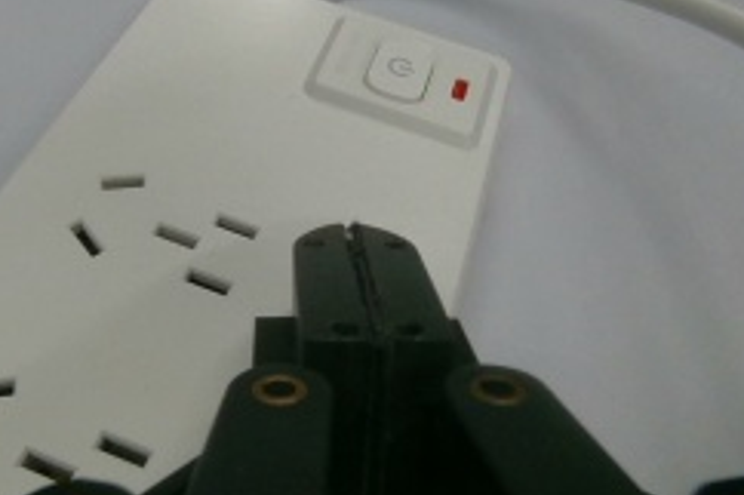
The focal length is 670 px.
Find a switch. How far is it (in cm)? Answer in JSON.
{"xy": [401, 69], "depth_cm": 14.5}
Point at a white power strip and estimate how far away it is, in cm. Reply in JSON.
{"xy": [278, 115], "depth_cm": 13.8}
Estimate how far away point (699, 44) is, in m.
0.205
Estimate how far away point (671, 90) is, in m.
0.192
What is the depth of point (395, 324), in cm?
7.9
